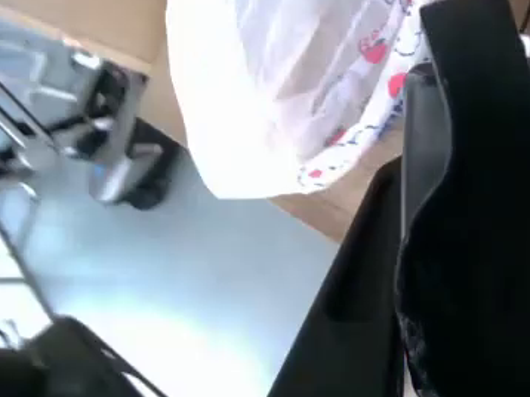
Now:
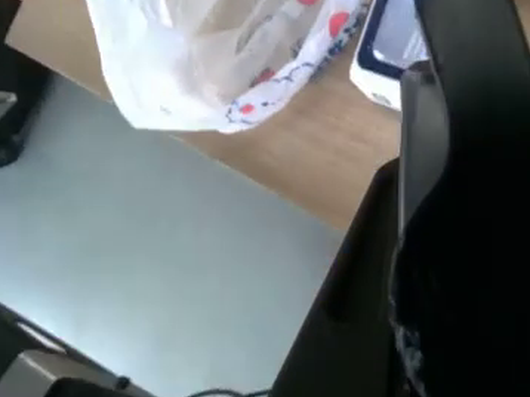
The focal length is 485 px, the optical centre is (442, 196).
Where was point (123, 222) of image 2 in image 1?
[243, 256]
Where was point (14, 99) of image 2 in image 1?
[159, 150]
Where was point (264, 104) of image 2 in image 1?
[332, 168]
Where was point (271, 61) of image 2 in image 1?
[343, 120]
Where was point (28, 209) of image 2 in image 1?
[170, 245]
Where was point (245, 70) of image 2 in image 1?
[319, 130]
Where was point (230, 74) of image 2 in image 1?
[306, 135]
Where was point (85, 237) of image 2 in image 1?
[213, 270]
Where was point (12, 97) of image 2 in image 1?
[157, 147]
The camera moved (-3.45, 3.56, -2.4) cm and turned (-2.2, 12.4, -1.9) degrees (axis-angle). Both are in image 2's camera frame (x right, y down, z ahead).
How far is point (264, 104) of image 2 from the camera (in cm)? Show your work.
Same point in image 1: (332, 168)
Lens distortion: small
Without the rotation = (332, 168) rotated by (2.2, -12.4, 1.9) degrees = (215, 141)
Shift in x = 215 - 264 = -49 px
Pixels from centre = 215 - 442 = -227 px
Depth = (focal length * move right - pixels from centre * move ahead) / shift = (485 * (-3.45) - (-227) * (-2.4)) / (-49) = (-1673.25 - 544.8) / (-49) = -2218.05 / (-49) = 45.3 cm
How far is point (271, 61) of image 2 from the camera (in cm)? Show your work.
Same point in image 1: (343, 120)
Lens distortion: small
Without the rotation = (343, 120) rotated by (2.2, -12.4, 1.9) degrees = (229, 89)
Shift in x = 229 - 271 = -42 px
Pixels from centre = 229 - 442 = -213 px
Depth = (focal length * move right - pixels from centre * move ahead) / shift = (485 * (-3.45) - (-213) * (-2.4)) / (-42) = (-1673.25 - 511.2) / (-42) = -2184.45 / (-42) = 52.0 cm
